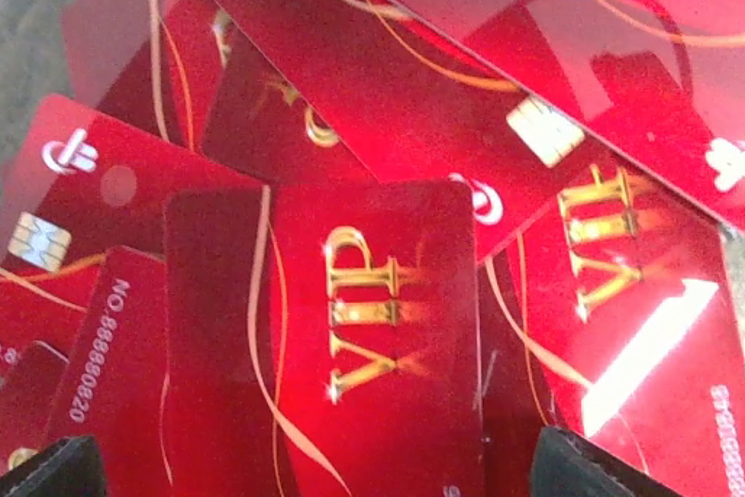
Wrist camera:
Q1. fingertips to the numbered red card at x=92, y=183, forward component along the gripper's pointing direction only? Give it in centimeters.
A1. Roughly 3 cm.

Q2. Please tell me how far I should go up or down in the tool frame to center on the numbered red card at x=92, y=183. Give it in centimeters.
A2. Up: 4 cm.

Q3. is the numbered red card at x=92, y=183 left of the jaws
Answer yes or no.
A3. Yes.

